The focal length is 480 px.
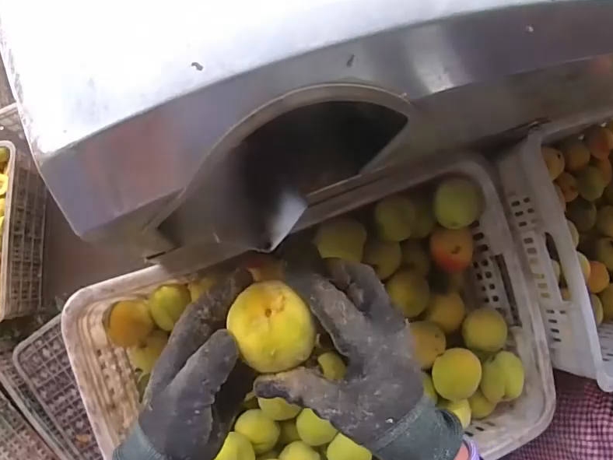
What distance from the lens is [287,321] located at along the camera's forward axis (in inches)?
11.33

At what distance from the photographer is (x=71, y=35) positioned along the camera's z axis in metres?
0.190

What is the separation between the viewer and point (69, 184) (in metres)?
0.194

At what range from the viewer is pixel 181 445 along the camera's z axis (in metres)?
0.273

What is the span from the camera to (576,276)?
21.53 inches

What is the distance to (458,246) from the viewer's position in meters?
0.599

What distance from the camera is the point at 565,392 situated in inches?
27.09

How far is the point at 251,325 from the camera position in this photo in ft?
0.937

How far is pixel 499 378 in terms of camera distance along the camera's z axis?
1.783 feet
